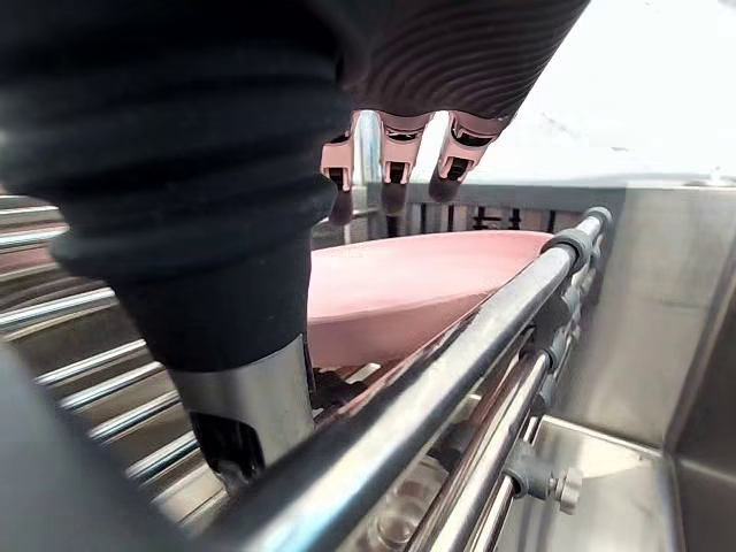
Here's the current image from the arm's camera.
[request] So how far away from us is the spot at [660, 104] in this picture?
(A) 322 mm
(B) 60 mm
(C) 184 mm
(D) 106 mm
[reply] A
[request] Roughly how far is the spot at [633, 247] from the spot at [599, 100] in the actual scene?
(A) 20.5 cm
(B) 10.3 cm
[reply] A
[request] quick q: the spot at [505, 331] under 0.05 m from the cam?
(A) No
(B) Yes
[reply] A
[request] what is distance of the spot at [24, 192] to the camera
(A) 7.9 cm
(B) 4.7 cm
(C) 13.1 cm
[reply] B
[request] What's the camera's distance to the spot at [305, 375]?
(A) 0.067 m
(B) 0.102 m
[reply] A
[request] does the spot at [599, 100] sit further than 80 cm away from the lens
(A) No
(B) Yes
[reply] A
